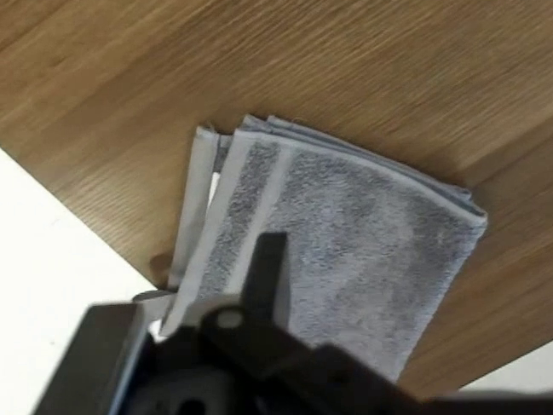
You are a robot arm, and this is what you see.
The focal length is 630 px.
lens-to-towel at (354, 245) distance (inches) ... 15.2
